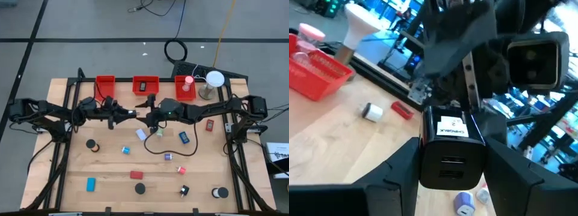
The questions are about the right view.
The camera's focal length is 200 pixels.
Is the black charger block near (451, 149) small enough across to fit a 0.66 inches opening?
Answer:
Nope
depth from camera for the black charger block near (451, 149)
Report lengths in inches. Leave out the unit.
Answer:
3.5
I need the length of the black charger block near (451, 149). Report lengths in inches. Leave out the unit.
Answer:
1.8
